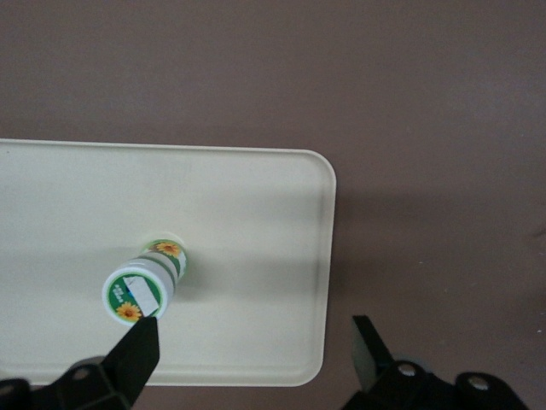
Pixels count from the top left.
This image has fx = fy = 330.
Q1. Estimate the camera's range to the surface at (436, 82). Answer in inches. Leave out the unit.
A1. 13.0

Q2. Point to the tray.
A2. (256, 213)

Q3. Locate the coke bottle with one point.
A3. Coke bottle not found.

